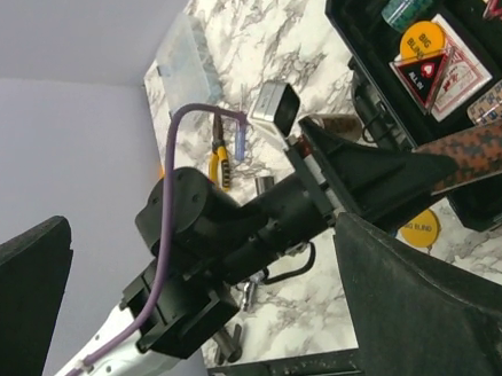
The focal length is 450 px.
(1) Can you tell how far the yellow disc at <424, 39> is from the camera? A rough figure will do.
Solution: 0.46 meters.
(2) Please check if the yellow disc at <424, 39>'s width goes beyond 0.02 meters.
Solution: Yes.
